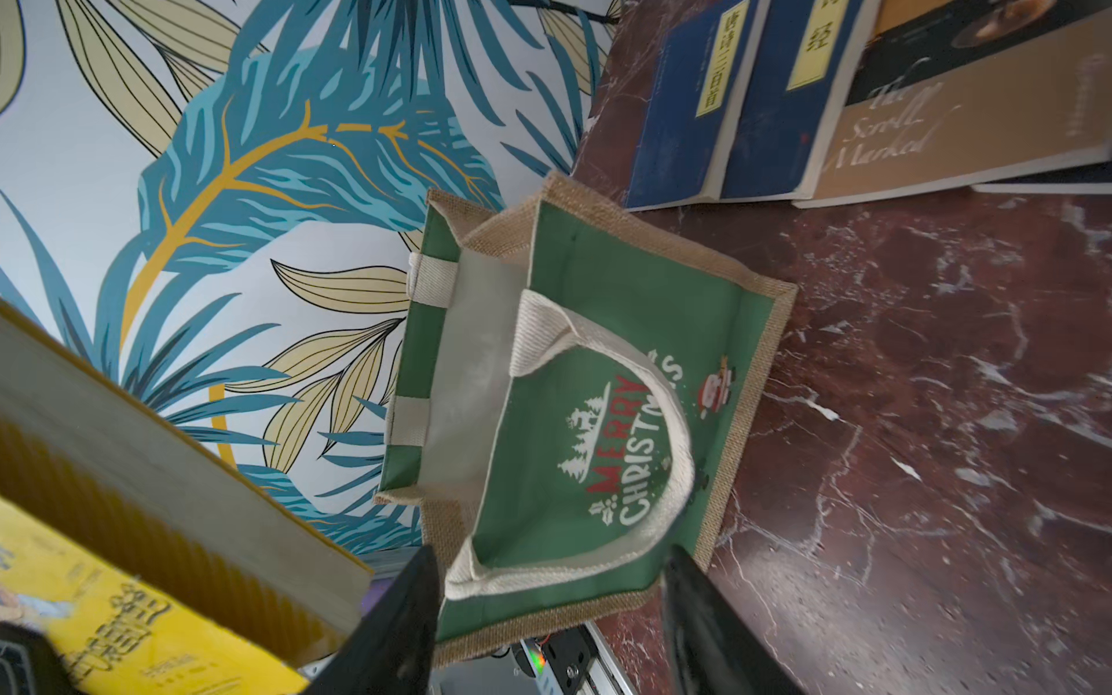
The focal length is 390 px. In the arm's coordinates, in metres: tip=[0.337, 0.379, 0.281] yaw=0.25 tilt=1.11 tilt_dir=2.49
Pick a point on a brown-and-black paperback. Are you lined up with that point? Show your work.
Brown-and-black paperback: at (933, 120)
Where the gripper would land, going straight down: (872, 512)
Offset right in the image ≈ 0.082 m
Offset up in the image ≈ 0.212 m
Image right, in the arm's axes = (cos(yaw), sin(yaw)) = (cos(0.25), sin(0.25)) = (0.969, 0.247)
Image up, in the arm's axes = (-sin(yaw), cos(yaw)) = (-0.247, 0.969)
Move = offset right × image right + offset up × image up = 0.082 × (0.969, 0.247) + 0.212 × (-0.247, 0.969) = (0.027, 0.226) m
Target = tip + move = (0.337, 0.379) + (0.027, 0.226) = (0.364, 0.605) m
Distance to move = √(0.027² + 0.226²) = 0.228 m
Lined up (within 0.02 m)? 0.228 ≥ 0.02, so no
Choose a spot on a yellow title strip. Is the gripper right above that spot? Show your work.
Yellow title strip: at (721, 61)
Where the gripper would land, going straight down: (872, 512)
Offset right in the image ≈ -0.029 m
Offset up in the image ≈ 0.366 m
Image right, in the arm's axes = (cos(yaw), sin(yaw)) = (cos(0.25), sin(0.25)) = (0.969, 0.247)
Image up, in the arm's axes = (-sin(yaw), cos(yaw)) = (-0.247, 0.969)
Move = offset right × image right + offset up × image up = -0.029 × (0.969, 0.247) + 0.366 × (-0.247, 0.969) = (-0.119, 0.347) m
Target = tip + move = (0.337, 0.379) + (-0.119, 0.347) = (0.218, 0.726) m
Distance to move = √((-0.119)² + 0.347²) = 0.367 m
Lined up (within 0.02 m)? 0.367 ≥ 0.02, so no
